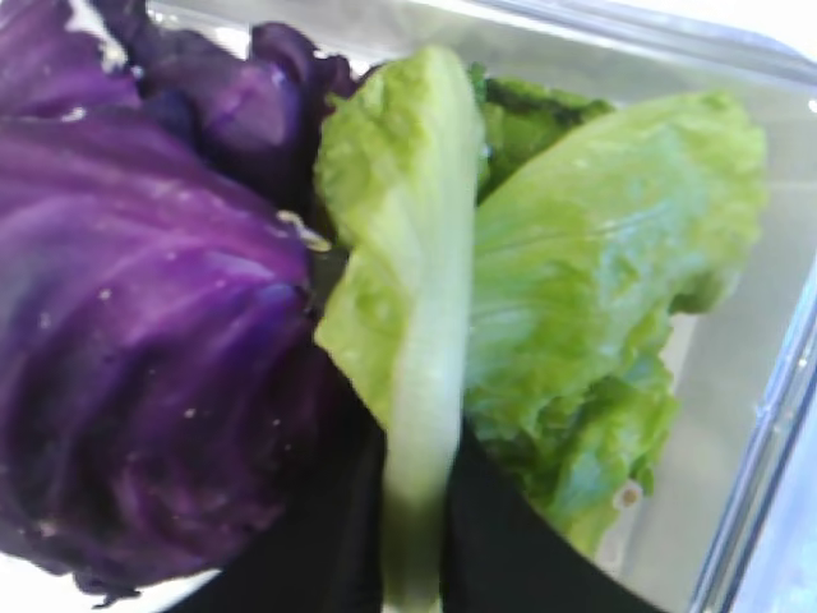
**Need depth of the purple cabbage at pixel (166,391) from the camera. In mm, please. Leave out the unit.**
83

